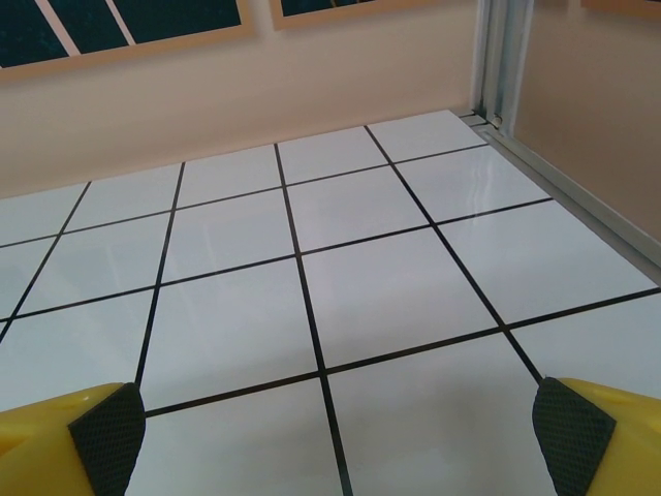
For this image, determine the depth of the spot at (x=308, y=68). Write numbers in words.
Forty-four centimetres
Which object has the greater depth, the spot at (x=220, y=129) or the spot at (x=602, y=274)?
The spot at (x=220, y=129)
For the spot at (x=418, y=144) and the spot at (x=40, y=409), whose distance to the camera is larger?
The spot at (x=418, y=144)
Okay, the spot at (x=146, y=331) versus the spot at (x=228, y=97): which one's closer to the camera?
The spot at (x=146, y=331)
